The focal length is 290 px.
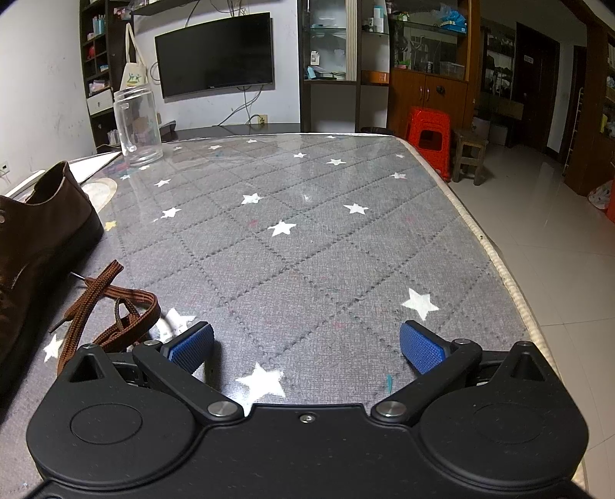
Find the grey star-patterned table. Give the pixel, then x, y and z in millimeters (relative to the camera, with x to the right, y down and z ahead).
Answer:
(307,238), at (0, -13, 226)

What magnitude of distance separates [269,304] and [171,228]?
13.6 centimetres

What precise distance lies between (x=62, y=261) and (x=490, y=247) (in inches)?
14.56

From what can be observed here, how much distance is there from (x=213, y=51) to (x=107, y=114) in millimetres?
1135

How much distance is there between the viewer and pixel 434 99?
183.9 cm

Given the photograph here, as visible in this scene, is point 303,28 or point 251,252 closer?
point 251,252

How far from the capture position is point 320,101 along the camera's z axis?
6.318 feet

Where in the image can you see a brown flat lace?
(151,312)

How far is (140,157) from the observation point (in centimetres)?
40.8

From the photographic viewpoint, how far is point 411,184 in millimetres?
312

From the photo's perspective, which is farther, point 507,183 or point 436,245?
point 507,183

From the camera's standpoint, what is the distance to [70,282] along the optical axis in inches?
7.07

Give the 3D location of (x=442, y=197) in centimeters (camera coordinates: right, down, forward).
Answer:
(14.9, -6.3, 29.0)

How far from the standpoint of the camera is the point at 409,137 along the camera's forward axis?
184.6cm

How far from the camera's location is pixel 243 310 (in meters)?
0.166

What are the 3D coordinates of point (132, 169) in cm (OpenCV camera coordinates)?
(-29.1, -14.2, 39.6)

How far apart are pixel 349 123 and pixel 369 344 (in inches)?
85.59

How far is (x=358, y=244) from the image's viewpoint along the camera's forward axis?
219mm

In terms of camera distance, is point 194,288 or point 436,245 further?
point 436,245
